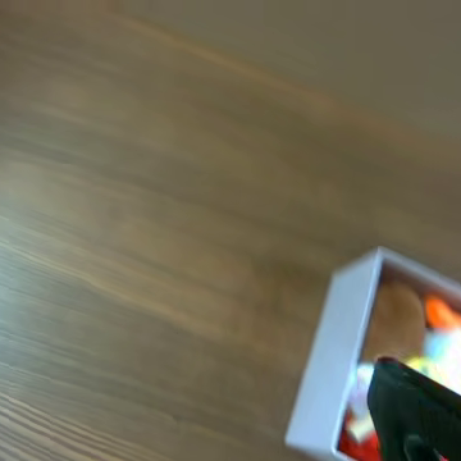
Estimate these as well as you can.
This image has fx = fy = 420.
[request] Estimate the left/right move needed to align the gripper with the brown plush near (396, 331).
[reply] right 20.3cm
[request] Looking down the gripper's axis, how far ahead of the tips is the brown plush near (396, 331)?
[reply] ~22.7cm
